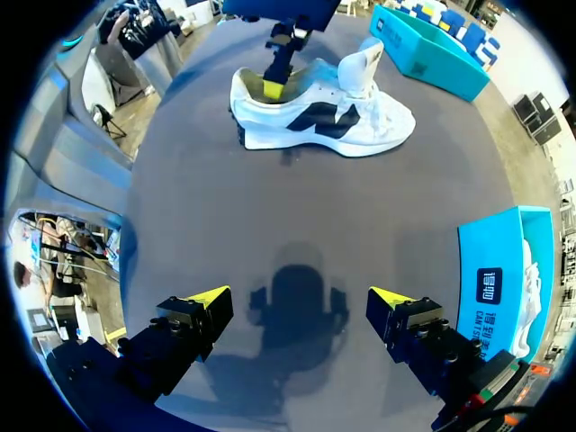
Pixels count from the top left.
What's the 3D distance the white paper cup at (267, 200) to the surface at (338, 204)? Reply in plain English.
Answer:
I can't spot any white paper cup.
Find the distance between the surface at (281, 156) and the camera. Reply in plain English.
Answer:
The scene depth at the surface at (281, 156) is 27.8 cm.
